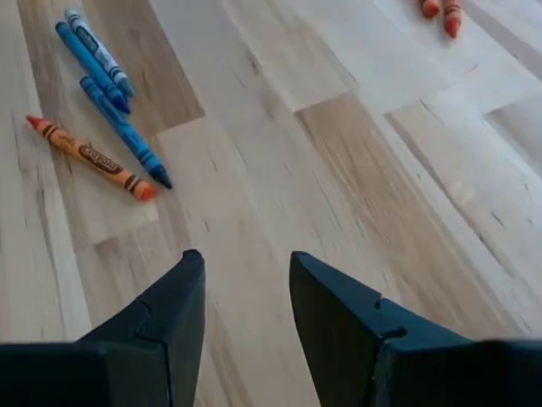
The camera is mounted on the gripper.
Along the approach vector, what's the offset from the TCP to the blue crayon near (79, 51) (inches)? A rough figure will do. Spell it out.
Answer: six inches
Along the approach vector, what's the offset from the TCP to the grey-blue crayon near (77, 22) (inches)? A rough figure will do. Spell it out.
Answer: seven inches
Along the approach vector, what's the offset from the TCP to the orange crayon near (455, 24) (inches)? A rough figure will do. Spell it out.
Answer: six inches
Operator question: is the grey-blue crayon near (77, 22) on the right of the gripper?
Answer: nope
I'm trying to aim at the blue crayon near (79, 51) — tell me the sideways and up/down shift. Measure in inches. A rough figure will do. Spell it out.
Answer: left by four inches / up by three inches
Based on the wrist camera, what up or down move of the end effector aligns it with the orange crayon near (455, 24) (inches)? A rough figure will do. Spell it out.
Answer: up by three inches
